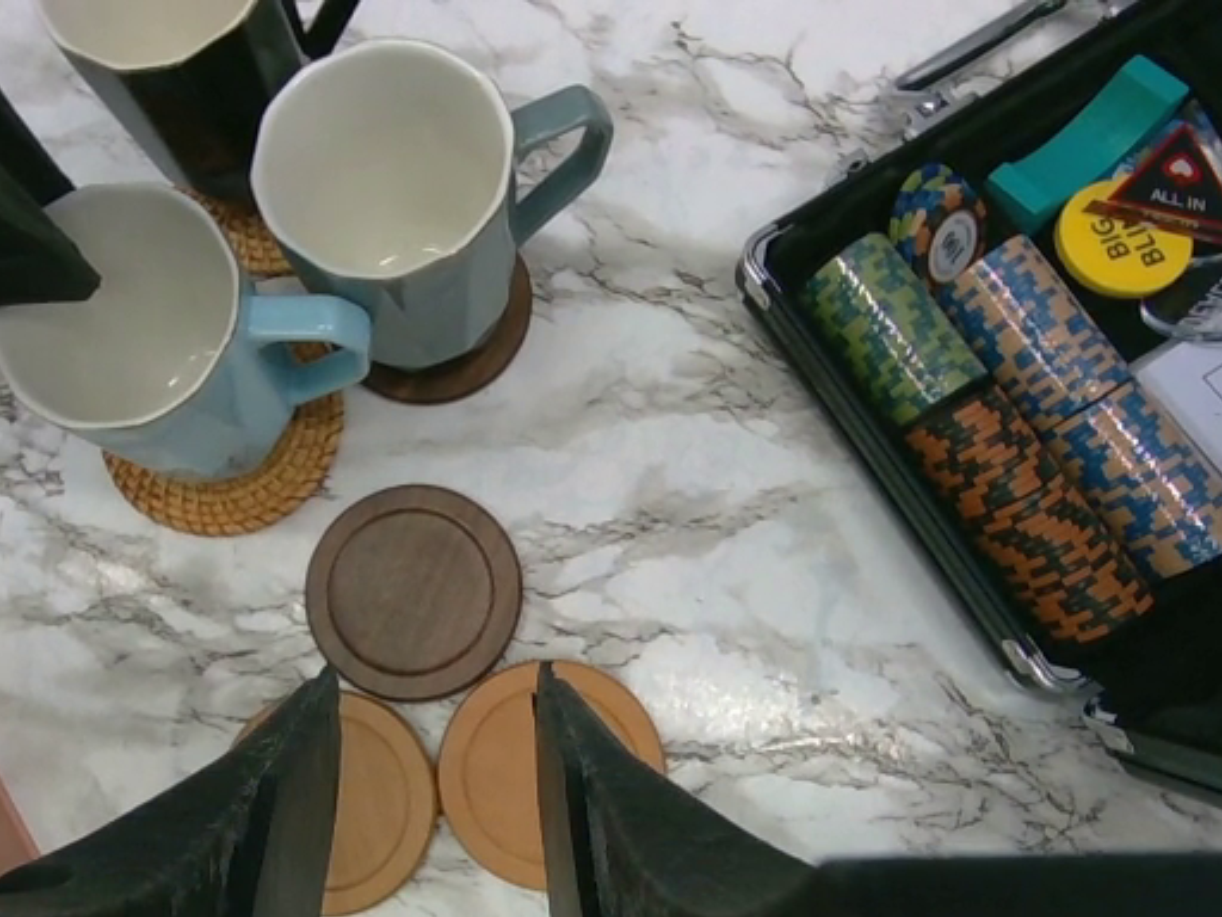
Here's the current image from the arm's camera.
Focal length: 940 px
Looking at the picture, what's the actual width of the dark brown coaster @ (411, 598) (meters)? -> 0.090 meters
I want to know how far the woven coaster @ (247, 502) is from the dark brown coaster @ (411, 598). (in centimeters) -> 8.1 centimeters
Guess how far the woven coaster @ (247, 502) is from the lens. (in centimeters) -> 39.6 centimeters
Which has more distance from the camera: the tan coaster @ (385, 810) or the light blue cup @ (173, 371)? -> the tan coaster
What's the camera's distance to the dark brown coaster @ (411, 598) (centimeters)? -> 38.6 centimeters
